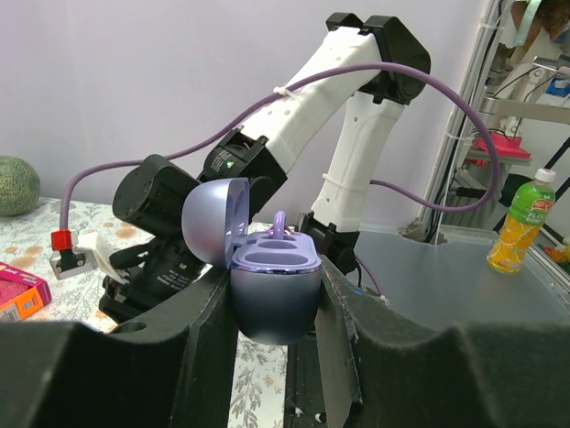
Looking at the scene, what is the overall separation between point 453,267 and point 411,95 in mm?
439

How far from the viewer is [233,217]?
110mm

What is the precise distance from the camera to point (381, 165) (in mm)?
818

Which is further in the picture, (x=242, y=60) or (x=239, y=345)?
(x=242, y=60)

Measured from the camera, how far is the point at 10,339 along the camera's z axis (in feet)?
0.11

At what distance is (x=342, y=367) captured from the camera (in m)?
0.08

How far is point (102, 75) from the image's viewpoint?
744 millimetres

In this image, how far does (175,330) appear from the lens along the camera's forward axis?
7.1 centimetres

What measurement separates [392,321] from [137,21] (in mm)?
800

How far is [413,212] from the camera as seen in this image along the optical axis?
0.86 metres

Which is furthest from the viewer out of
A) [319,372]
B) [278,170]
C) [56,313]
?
[56,313]

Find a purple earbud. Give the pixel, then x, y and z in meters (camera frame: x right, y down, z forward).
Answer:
[279,226], at (-0.002, 0.005, 0.129)

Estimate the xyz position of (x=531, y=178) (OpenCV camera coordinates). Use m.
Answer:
(1.223, -0.177, 1.784)

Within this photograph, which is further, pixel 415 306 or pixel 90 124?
pixel 90 124

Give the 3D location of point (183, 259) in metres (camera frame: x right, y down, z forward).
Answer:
(-0.103, 0.047, 0.364)

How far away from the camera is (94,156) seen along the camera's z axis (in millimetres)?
824

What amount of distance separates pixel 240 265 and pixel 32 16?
2.859 feet

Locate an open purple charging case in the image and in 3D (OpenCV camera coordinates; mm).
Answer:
[269, 282], at (-4, 18, 96)

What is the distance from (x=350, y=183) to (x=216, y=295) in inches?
16.61
